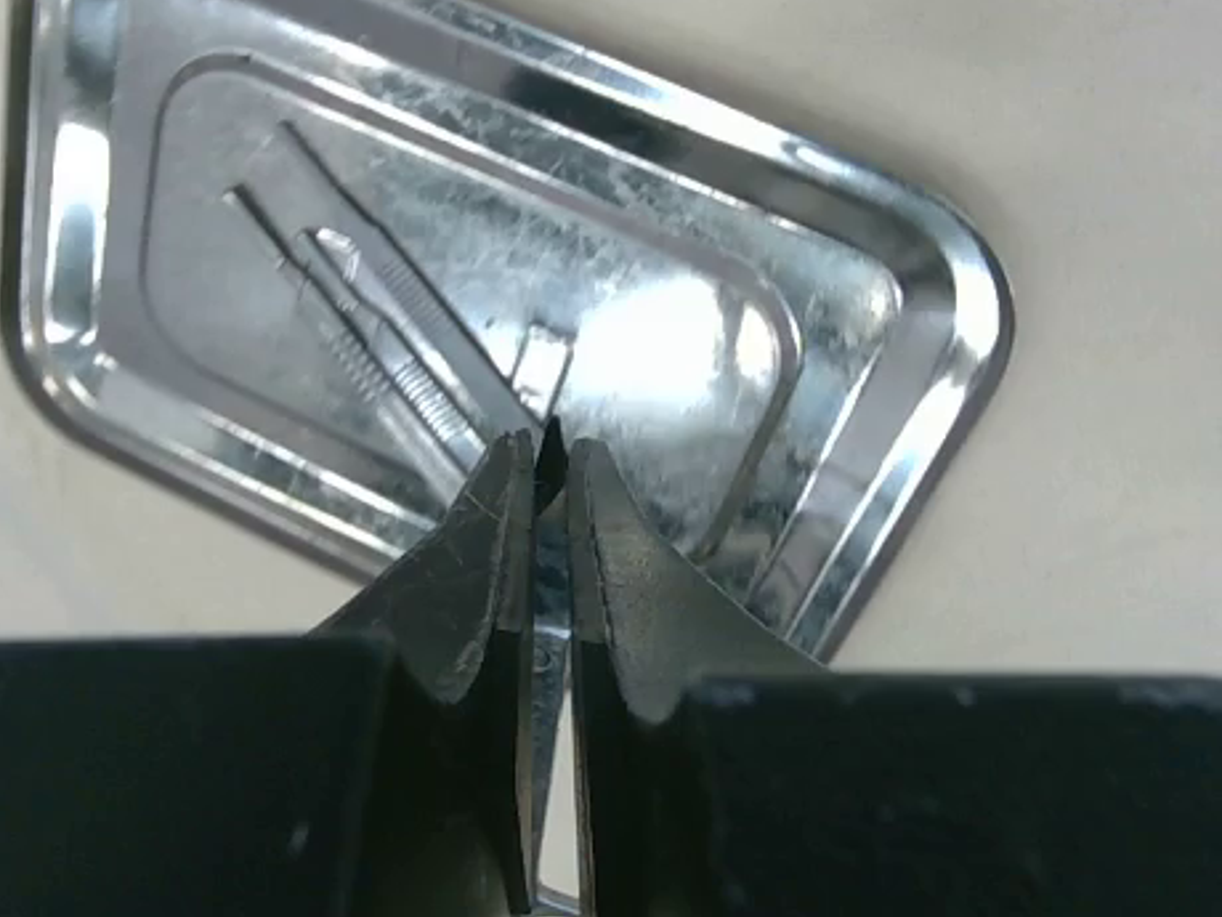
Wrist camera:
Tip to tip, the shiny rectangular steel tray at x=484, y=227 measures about 25 centimetres.
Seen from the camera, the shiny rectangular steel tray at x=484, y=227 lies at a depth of 25 centimetres.
